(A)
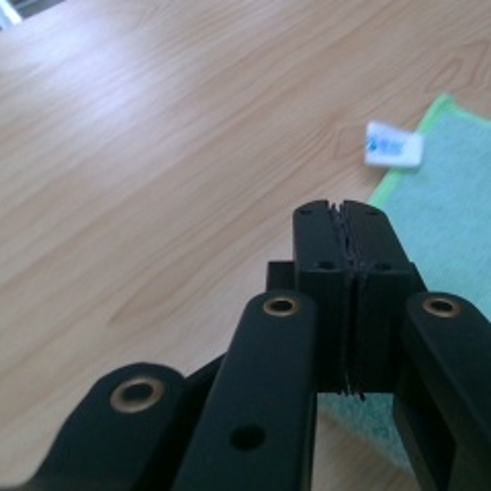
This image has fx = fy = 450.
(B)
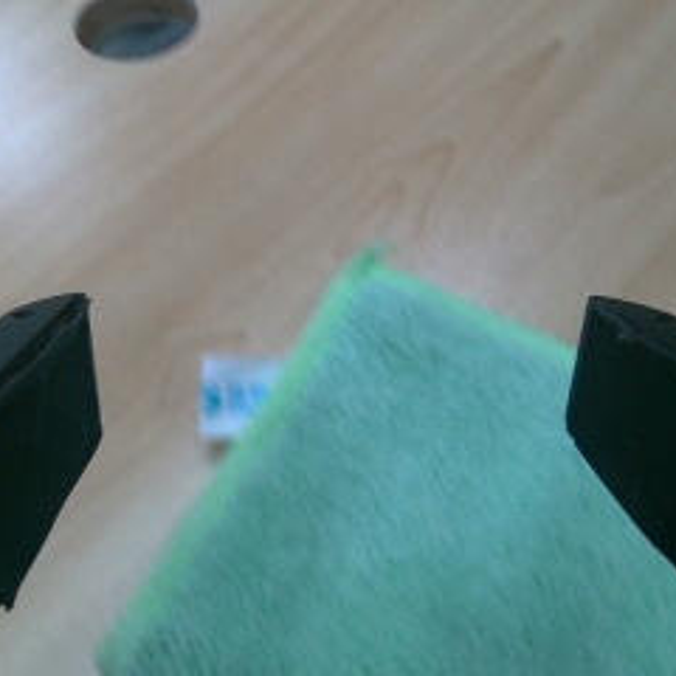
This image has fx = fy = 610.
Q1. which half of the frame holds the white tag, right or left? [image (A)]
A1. Right

